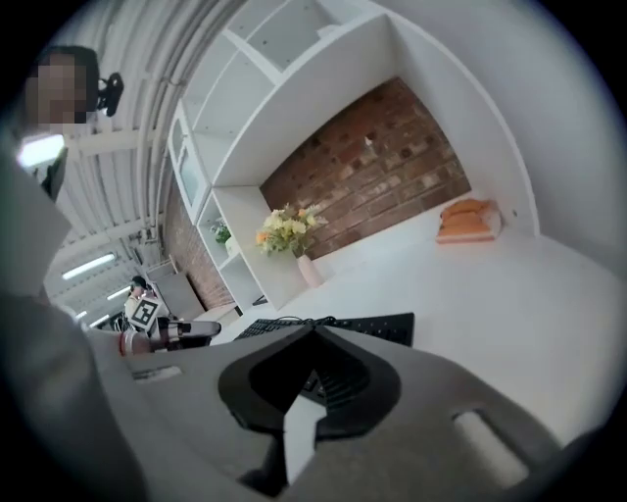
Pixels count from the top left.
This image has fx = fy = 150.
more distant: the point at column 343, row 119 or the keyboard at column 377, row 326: The point at column 343, row 119
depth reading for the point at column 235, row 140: 12.9 inches
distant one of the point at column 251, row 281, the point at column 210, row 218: The point at column 251, row 281
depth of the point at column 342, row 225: 23.9 inches
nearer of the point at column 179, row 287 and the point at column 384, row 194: The point at column 384, row 194
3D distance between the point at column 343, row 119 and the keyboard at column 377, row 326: 26.3 inches
